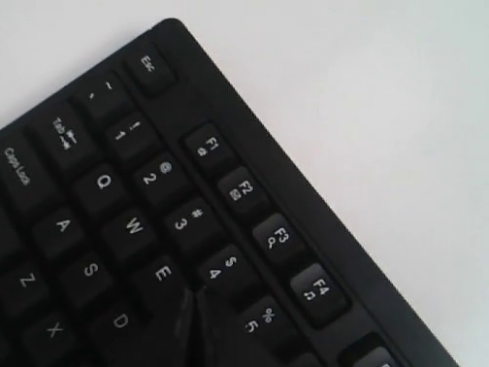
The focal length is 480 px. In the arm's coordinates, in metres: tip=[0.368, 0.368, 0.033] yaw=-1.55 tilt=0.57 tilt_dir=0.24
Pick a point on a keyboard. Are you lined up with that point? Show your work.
Keyboard: at (142, 186)
Spot straight below the gripper: (202, 341)
Gap right in the image ≈ -0.021 m
Gap up in the image ≈ 0.049 m
Image right, in the arm's axes = (cos(yaw), sin(yaw)) = (cos(-1.55), sin(-1.55)) = (0.021, -1.000)
Image up, in the arm's axes = (-sin(yaw), cos(yaw)) = (1.000, 0.021)
Move = gap right × image right + gap up × image up = -0.021 × (0.021, -1.000) + 0.049 × (1.000, 0.021) = (0.049, 0.022) m
Target = tip + move = (0.368, 0.368) + (0.049, 0.022) = (0.417, 0.390) m
Length of the move = √(0.049² + 0.022²) = 0.054 m
Lined up (within 0.02 m)? 0.054 ≥ 0.02, so no
